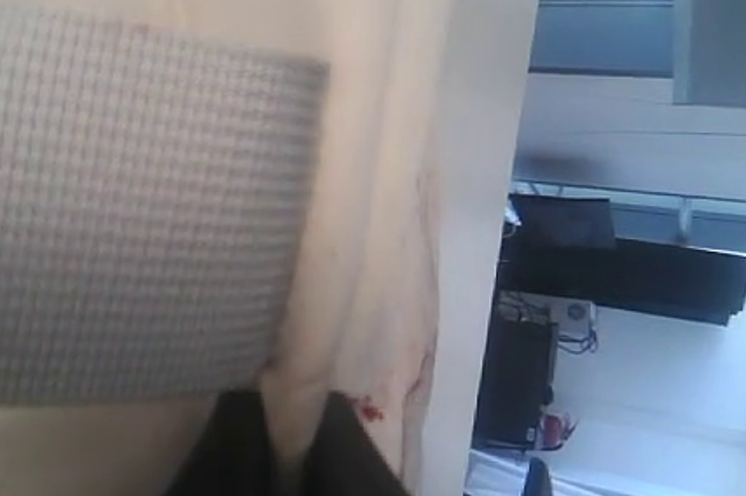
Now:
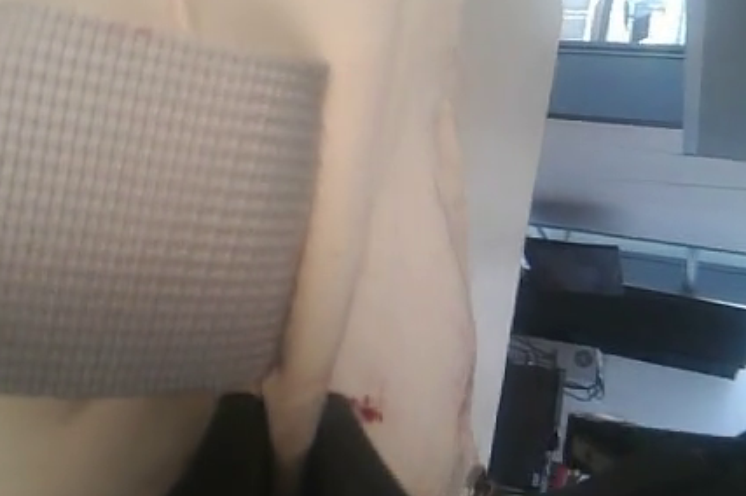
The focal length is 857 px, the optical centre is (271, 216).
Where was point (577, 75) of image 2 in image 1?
[566, 27]
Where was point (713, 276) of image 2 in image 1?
[707, 225]
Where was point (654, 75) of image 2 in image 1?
[643, 24]
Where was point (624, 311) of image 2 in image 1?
[617, 264]
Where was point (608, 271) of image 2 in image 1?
[600, 224]
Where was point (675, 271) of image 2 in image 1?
[668, 221]
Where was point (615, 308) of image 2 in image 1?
[608, 260]
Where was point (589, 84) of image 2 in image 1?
[577, 35]
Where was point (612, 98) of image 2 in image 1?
[600, 48]
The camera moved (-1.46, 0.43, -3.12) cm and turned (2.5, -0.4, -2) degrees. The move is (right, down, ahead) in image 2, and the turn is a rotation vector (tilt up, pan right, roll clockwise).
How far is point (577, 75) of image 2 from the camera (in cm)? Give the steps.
In image 1: (566, 27)
Lens distortion: small
With the camera's turn undone = (566, 27) rotated by (-2.5, 0.4, 2) degrees = (576, 76)
Parallax in x = 576 - 577 = -1 px, too small to triangulate
Estimated depth ≈ 174.2 cm
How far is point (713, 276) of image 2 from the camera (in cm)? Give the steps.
In image 1: (707, 225)
Lens distortion: small
With the camera's turn undone = (707, 225) rotated by (-2.5, 0.4, 2) degrees = (714, 278)
Parallax in y = 278 - 276 = 2 px, too small to triangulate
Estimated depth ≈ 240.0 cm
